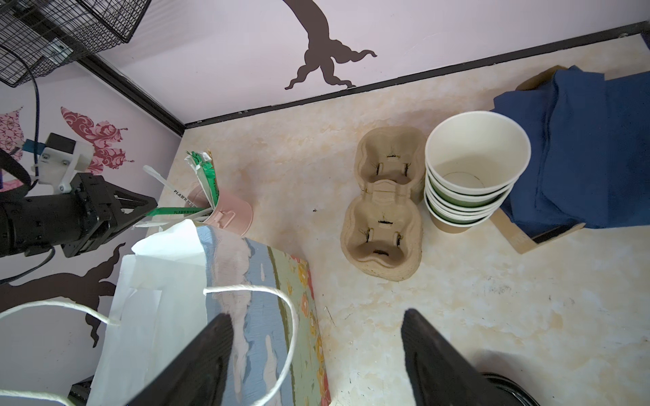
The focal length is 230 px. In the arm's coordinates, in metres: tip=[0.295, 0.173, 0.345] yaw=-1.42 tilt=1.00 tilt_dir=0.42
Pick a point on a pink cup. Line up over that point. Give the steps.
Pink cup: at (231, 216)
Where the gripper would land: (392, 319)
Gap right in the picture ≈ -0.293 m
Gap up in the picture ≈ 0.186 m
Picture right, in the arm's axes = (cos(yaw), sin(yaw)) = (cos(-1.42), sin(-1.42)) = (0.150, -0.989)
Picture up, in the arm's axes = (-sin(yaw), cos(yaw)) = (0.989, 0.150)
Move = gap right × picture right + gap up × picture up = -0.293 × (0.150, -0.989) + 0.186 × (0.989, 0.150) = (0.140, 0.318) m
New position = tip + move = (0.295, 0.173) + (0.140, 0.318) = (0.435, 0.491) m
Distance to move = √(0.140² + 0.318²) = 0.347 m
Lined up before the move (within 0.02 m)? 0.347 ≥ 0.02, so no
